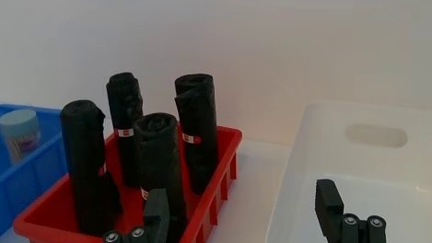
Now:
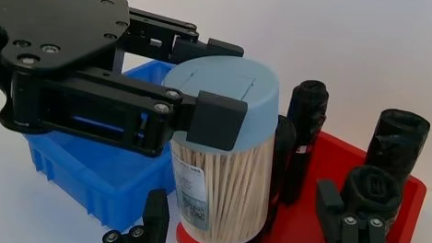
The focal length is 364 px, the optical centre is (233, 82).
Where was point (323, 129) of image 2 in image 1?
hidden
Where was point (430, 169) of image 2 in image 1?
[258, 125]
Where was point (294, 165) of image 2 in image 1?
[130, 148]
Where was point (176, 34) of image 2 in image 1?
moved
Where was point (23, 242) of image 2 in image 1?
out of view
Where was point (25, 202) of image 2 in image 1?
out of view
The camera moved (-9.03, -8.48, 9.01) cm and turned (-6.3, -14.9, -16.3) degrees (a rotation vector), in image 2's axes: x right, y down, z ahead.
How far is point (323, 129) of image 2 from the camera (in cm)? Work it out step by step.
Match in image 1: hidden, so can't triangulate
Depth: about 58.4 cm
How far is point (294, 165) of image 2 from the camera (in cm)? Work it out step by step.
Match in image 1: (130, 148)
Lens distortion: small
Corrected for the turn = (130, 148) rotated by (6.3, 14.9, 16.3) degrees = (219, 89)
Shift in y = 89 - 165 = -76 px
Pixels from centre = 89 - 82 = 7 px
Depth = (focal length * move down - pixels from centre * move ahead) / shift = (364 * (-8.48) - 7 * 9.01) / (-76) = (-3086.72 - 63.07) / (-76) = -3149.79 / (-76) = 41.4 cm
